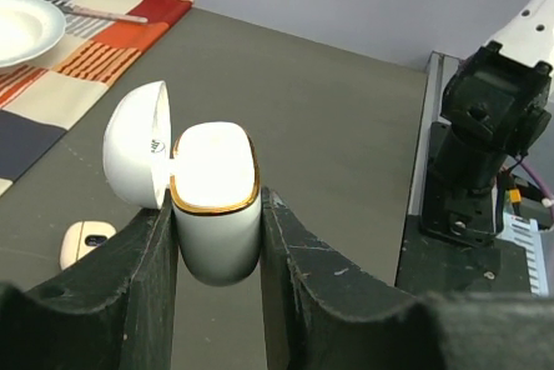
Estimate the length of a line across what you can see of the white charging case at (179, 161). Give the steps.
Real span ≈ 5.3 cm
Opposite edges: (121, 100), (259, 245)
Span in pixels = √((259 − 121)² + (245 − 100)²) = 200 px
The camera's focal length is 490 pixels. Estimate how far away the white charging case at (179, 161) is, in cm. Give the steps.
Depth = focal length × real span / span in pixels = 490 × 5.3 / 200 = 13.0 cm
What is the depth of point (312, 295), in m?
0.07
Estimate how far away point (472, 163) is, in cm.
48.6
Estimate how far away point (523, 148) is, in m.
0.44
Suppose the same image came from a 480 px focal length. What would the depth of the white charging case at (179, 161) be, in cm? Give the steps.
Depth = focal length × real span / span in pixels = 480 × 5.3 / 200 = 12.7 cm
